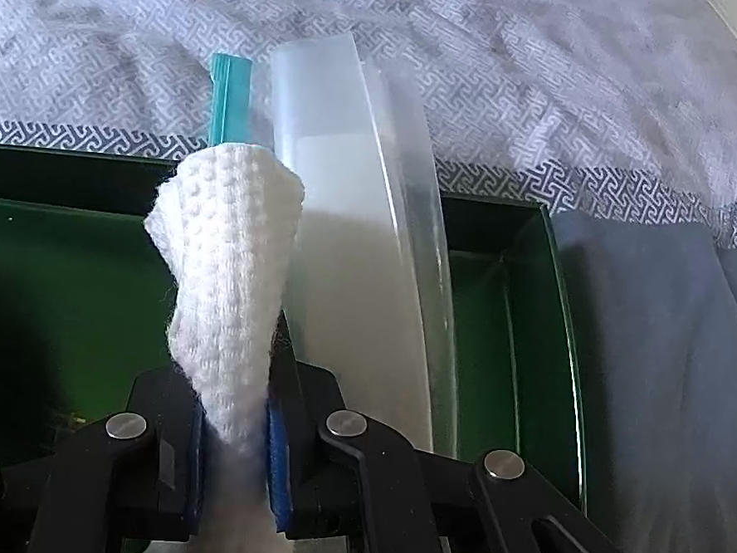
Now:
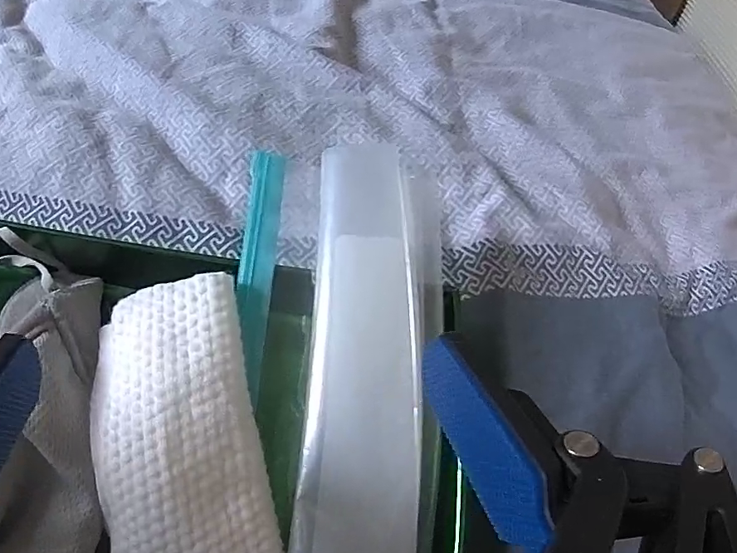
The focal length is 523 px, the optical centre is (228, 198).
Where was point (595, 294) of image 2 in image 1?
[656, 220]
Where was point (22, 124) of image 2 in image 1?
[35, 50]
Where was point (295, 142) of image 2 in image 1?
hidden
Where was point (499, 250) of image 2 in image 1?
[564, 171]
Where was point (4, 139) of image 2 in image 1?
[14, 68]
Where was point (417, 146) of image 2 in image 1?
[468, 66]
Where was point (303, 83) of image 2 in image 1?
[341, 3]
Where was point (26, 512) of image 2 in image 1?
hidden
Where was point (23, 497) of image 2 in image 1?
hidden
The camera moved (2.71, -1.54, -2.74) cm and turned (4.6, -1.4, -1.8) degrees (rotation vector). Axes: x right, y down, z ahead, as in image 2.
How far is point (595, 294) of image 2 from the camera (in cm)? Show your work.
In image 1: (656, 220)
Lens distortion: too large to triangulate
Depth ≈ 20.6 cm
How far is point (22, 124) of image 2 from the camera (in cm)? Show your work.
In image 1: (35, 50)
Lens distortion: too large to triangulate
Depth ≈ 27.6 cm
